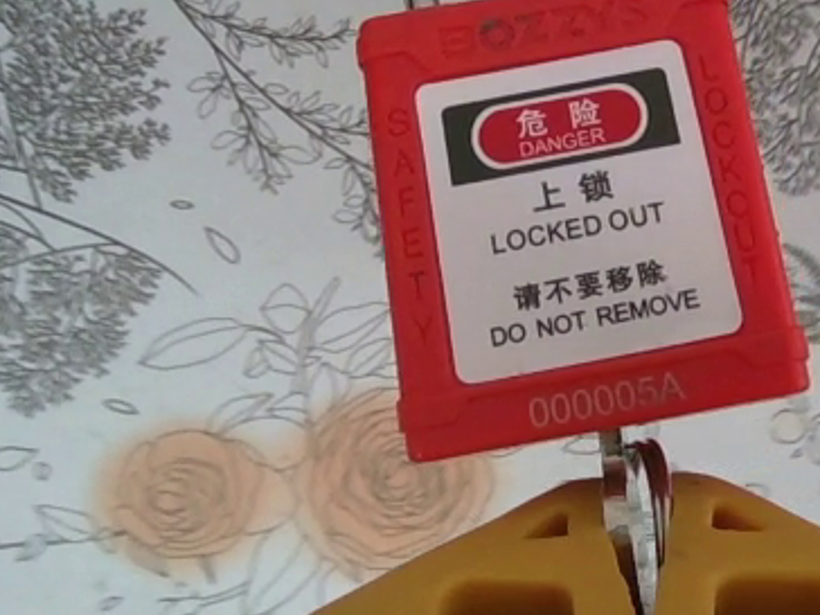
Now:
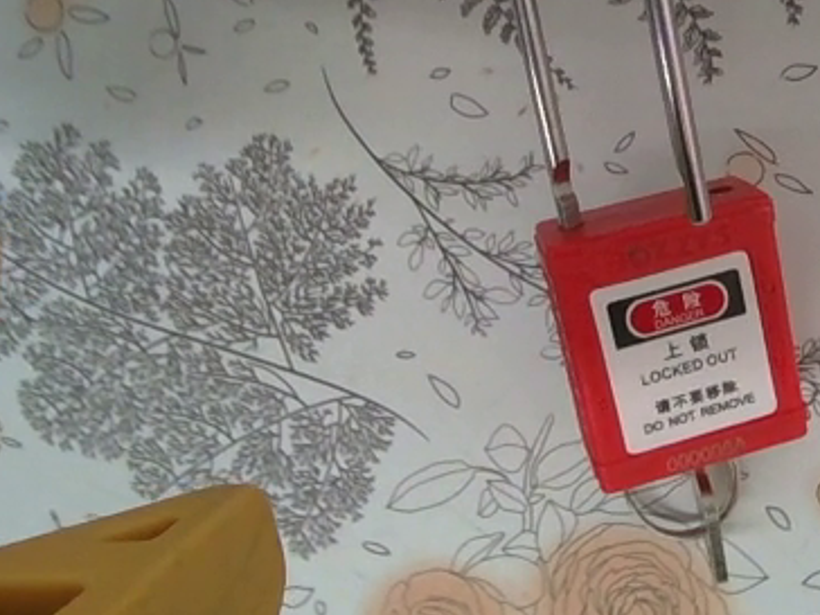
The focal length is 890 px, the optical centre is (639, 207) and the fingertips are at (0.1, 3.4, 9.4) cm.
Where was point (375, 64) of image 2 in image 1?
out of view
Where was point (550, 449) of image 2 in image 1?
[332, 312]
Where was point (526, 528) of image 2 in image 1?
[296, 390]
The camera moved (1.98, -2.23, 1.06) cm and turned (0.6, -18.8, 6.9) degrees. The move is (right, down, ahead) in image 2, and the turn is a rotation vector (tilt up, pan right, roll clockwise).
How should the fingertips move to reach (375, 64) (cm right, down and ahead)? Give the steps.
Same point in image 1: out of view, so can't triangulate
Estimated depth ≈ 18.8 cm
Right of the camera = (x − centre x) × depth ÷ focal length = (375 − 639) × 18.8 ÷ 890 = -5.6 cm
Down from the camera = (y − centre y) × depth ÷ focal length = (64 − 207) × 18.8 ÷ 890 = -3.0 cm
From the fingertips = (right, down, depth) − fingertips = (-5.6, -3.0, 18.8) − (0.1, 3.4, 9.4) = (-5.7, -6.4, 9.4) cm
Would the fingertips close on that exact spot? no
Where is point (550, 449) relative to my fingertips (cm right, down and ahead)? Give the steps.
Same point in image 1: (332, 312)
Lens distortion: small
Without the rotation = (332, 312) rotated by (-0.6, 18.8, -6.9) degrees = (649, 333)
Disparity in y = 333 − 449 = -116 px
Pixels from centre = 333 − 207 = 126 px
Depth = (focal length × move down − pixels from centre × move ahead) ÷ disparity = (890 × (-2.23) − 126 × 1.06) ÷ (-116) = (-1984.7 − 133.56) ÷ (-116) = -2118.26 ÷ (-116) = 18.3 cm
Right of the camera = (x − centre x) × depth ÷ focal length = (550 − 639) × 18.3 ÷ 890 = -1.8 cm
Down from the camera = (y − centre y) × depth ÷ focal length = (449 − 207) × 18.3 ÷ 890 = 5.0 cm
From the fingertips = (right, down, depth) − fingertips = (-1.8, 5.0, 18.3) − (0.1, 3.4, 9.4) = (-1.9, 1.6, 8.9) cm
Would the fingertips close on that exact spot? no
